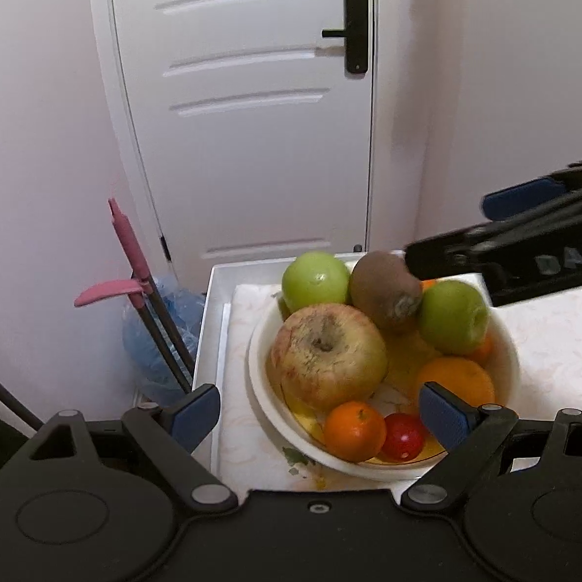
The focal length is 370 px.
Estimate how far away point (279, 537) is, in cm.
5.1
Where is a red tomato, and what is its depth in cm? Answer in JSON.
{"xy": [404, 440], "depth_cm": 20.6}
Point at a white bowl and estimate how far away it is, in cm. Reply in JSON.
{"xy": [503, 363], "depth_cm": 24.8}
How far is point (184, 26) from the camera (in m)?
0.758
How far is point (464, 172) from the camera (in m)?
0.890
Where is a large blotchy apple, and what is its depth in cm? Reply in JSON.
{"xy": [328, 354], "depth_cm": 21.6}
